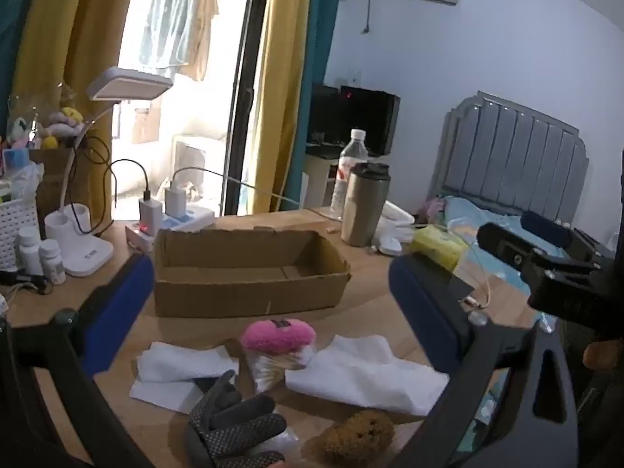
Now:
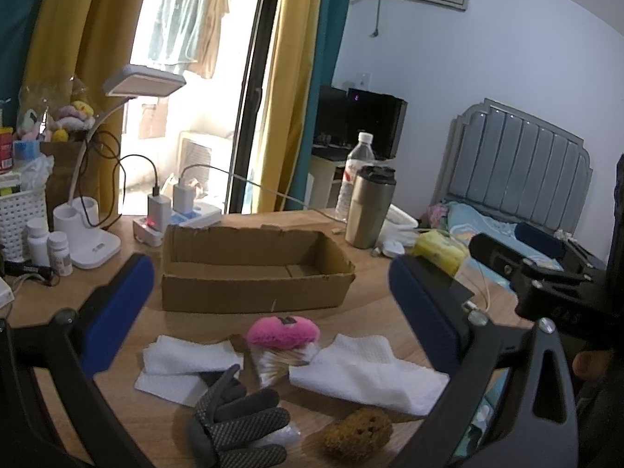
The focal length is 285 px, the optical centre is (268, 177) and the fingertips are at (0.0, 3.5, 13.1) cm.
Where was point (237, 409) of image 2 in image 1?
[232, 416]
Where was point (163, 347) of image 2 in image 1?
[157, 354]
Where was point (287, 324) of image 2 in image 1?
[282, 327]
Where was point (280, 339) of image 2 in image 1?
[274, 343]
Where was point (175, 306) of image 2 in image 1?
[168, 312]
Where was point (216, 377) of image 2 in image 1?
[210, 383]
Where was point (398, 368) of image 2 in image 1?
[398, 368]
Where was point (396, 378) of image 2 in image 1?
[396, 379]
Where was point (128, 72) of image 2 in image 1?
[111, 75]
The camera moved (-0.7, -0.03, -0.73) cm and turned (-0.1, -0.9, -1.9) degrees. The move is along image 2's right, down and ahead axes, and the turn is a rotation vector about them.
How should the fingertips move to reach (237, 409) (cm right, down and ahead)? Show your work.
Match in image 1: (232, 416)
Lens distortion: too large to triangulate
Estimated depth ≈ 17.0 cm
Right of the camera ≈ -2.5 cm
Down from the camera ≈ 18.6 cm
From the fingertips = (right, down, depth) - fingertips = (-2.5, 18.6, 17.0) - (0.0, 3.5, 13.1) = (-2.5, 15.1, 3.9) cm
Would closing now pinch that exact spot? no
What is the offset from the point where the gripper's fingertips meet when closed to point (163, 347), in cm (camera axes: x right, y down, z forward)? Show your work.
Match in image 1: (157, 354)
Lens distortion: too large to triangulate
Estimated depth ≈ 24.8 cm
Right of the camera ≈ -11.2 cm
Down from the camera ≈ 18.1 cm
From the fingertips = (right, down, depth) - fingertips = (-11.2, 18.1, 24.8) - (0.0, 3.5, 13.1) = (-11.2, 14.6, 11.7) cm
Would closing now pinch that exact spot? no
